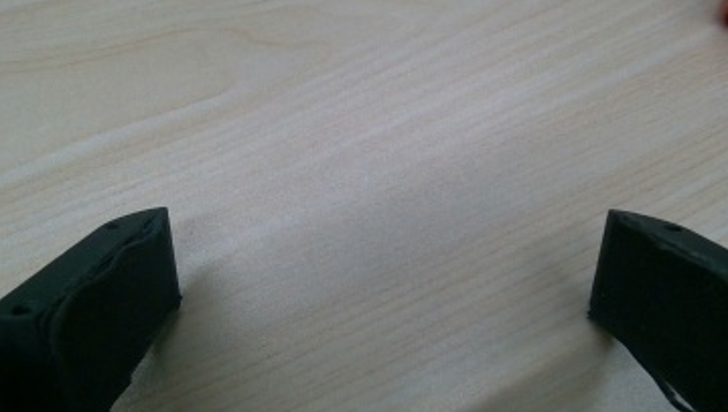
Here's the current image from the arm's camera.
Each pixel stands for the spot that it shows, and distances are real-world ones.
range point column 272, row 346 to point column 100, row 394 = 3.6 cm
point column 507, row 390 z-depth = 9.2 cm
nearer of point column 518, row 136 and point column 100, row 394 = point column 100, row 394
distance point column 700, row 163 to point column 518, row 136 = 4.7 cm
farther object (point column 272, row 346 | point column 23, row 118) = point column 23, row 118
point column 507, row 390 → point column 414, row 169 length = 5.5 cm
depth reading for point column 700, row 163 = 11.7 cm
